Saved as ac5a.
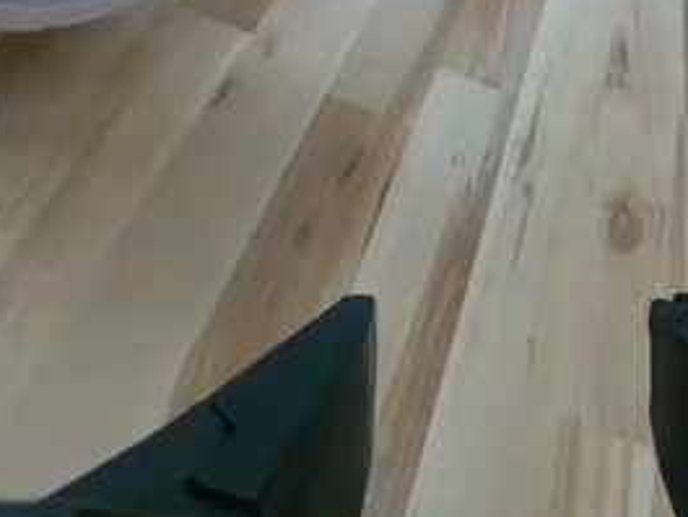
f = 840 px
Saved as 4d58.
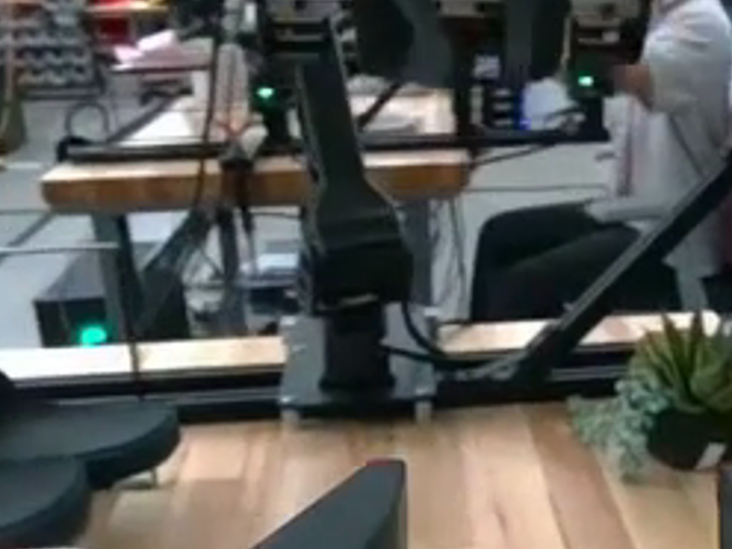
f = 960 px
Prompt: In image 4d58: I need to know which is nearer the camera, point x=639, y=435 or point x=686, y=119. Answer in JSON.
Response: {"estimate": "point x=639, y=435"}

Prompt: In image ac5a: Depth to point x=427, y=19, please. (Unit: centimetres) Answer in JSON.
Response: {"estimate_cm": 45.1}

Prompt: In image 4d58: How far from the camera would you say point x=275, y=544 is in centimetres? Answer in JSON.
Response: {"estimate_cm": 8.4}

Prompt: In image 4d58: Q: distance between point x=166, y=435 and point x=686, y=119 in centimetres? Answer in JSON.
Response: {"estimate_cm": 163.1}

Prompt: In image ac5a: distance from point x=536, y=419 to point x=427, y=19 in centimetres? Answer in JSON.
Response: {"estimate_cm": 23.3}

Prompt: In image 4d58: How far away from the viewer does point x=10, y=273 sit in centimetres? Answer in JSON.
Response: {"estimate_cm": 430.0}

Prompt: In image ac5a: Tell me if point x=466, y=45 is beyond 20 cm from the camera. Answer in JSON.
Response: {"estimate": true}

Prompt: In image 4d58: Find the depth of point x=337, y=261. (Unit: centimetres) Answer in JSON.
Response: {"estimate_cm": 76.0}

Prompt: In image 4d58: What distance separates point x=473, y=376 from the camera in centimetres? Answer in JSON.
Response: {"estimate_cm": 81.4}

